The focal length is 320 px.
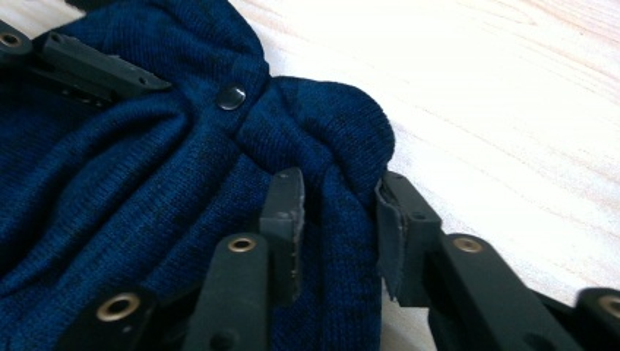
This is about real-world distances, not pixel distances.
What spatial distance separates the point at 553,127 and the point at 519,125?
0.012 metres

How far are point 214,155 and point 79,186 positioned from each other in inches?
1.70

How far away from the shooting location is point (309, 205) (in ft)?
0.308

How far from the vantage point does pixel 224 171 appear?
100 millimetres

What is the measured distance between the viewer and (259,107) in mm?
101

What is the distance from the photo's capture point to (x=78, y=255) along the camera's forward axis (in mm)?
92

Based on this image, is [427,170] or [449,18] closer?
[427,170]

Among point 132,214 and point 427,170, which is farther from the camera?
point 427,170

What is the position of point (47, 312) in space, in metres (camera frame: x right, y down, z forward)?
(-0.071, 0.037, 0.085)

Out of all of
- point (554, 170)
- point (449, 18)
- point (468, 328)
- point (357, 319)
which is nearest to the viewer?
point (468, 328)

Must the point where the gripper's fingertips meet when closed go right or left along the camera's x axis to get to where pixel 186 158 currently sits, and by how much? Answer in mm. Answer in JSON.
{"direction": "left", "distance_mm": 46}

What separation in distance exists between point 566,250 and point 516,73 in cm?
7.5

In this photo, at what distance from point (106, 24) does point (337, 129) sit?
90 mm

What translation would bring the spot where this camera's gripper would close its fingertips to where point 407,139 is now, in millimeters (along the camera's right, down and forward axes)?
(31, -21, 19)

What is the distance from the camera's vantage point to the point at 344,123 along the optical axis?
0.090 m

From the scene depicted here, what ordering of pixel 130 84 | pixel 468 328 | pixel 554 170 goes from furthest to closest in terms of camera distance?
pixel 554 170, pixel 130 84, pixel 468 328

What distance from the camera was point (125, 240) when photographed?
8.9cm

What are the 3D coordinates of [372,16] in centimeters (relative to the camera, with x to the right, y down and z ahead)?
(3.1, -7.8, 15.5)

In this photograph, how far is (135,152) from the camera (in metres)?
0.098

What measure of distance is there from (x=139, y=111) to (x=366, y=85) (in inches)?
3.61

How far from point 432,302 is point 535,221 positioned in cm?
7.5

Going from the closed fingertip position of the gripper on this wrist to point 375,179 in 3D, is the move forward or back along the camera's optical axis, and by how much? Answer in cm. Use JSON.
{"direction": "back", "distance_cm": 2.2}

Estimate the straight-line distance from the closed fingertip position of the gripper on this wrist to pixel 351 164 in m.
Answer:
0.025

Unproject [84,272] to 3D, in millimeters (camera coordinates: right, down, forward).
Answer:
(-63, 27, 88)

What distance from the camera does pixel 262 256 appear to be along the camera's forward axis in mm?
64

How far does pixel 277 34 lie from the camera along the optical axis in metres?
0.158

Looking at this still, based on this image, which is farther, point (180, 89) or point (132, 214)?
point (180, 89)
